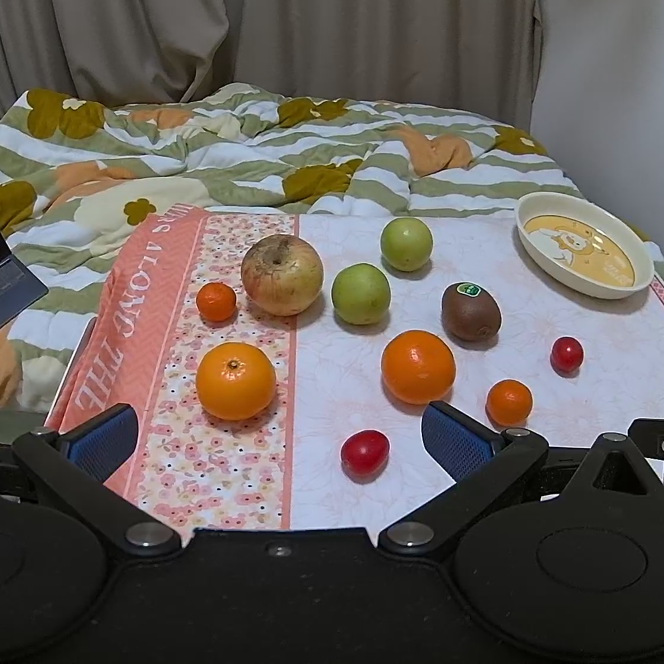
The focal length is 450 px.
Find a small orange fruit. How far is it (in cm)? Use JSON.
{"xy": [416, 359], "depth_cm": 31.3}
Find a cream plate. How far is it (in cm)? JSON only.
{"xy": [578, 242], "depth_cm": 47.6}
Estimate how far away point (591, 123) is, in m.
0.99
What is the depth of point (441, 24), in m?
1.25
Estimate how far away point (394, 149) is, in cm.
96.9
